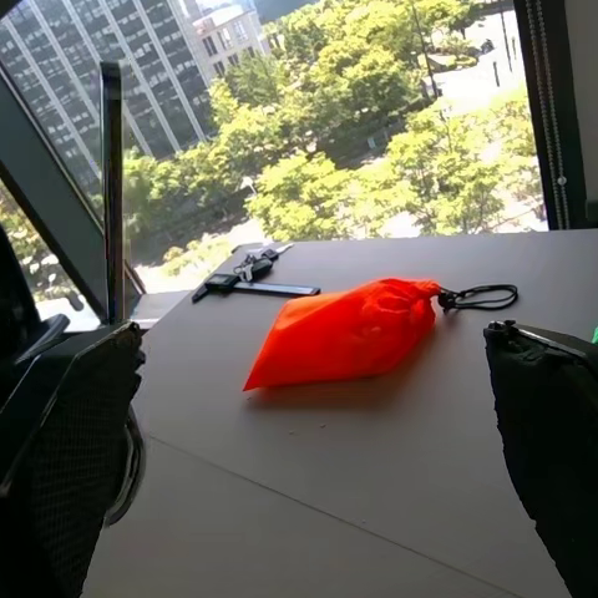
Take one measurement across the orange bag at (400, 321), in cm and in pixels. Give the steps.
Physical size ≈ 26.7 cm
Opposite edges: (257, 355), (516, 294)
Size in the image = sqrt((516 - 257)^2 + (355 - 294)^2) = 266 px
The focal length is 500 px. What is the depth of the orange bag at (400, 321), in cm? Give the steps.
Depth = focal length * physical size / size in the image = 500 * 26.7 / 266 = 50.2 cm
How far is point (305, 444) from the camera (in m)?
0.44
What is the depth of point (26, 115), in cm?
153.6
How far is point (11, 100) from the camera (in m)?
1.49
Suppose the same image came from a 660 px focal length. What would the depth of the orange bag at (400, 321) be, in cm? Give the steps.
Depth = focal length * physical size / size in the image = 660 * 26.7 / 266 = 66.2 cm
